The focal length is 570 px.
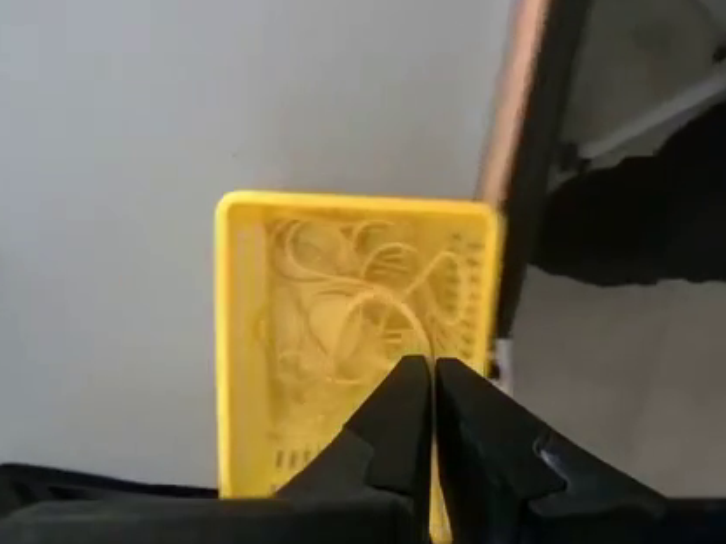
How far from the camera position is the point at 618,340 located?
3.783 ft

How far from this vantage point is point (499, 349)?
29.5 centimetres

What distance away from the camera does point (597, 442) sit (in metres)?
1.202

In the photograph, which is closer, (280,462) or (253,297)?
(253,297)

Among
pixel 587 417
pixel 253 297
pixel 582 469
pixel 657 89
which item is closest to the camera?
pixel 582 469

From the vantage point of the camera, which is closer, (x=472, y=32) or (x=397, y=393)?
(x=397, y=393)

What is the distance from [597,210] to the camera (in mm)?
683

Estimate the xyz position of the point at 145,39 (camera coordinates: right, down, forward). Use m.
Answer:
(-0.098, -0.105, 0.260)

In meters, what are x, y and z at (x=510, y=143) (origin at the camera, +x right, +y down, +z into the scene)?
(0.072, -0.062, 0.274)

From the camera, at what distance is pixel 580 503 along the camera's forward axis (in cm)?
5.5

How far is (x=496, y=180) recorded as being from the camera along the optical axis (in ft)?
0.912

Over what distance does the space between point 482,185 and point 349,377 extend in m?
0.119

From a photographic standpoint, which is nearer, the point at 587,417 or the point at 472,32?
the point at 472,32

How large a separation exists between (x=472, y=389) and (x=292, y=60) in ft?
0.714

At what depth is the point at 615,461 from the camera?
1.214 metres

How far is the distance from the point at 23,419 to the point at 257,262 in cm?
15.5

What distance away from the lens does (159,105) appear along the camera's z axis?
0.266 metres

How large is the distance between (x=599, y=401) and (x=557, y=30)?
107.9 cm

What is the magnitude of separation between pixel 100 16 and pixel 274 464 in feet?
0.743

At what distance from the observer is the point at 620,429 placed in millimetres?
1199

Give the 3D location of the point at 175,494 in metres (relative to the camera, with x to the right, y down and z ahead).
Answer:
(-0.101, 0.120, 0.303)

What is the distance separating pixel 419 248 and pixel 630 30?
3.169ft

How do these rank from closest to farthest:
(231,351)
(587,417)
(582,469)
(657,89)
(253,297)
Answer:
(582,469)
(231,351)
(253,297)
(657,89)
(587,417)
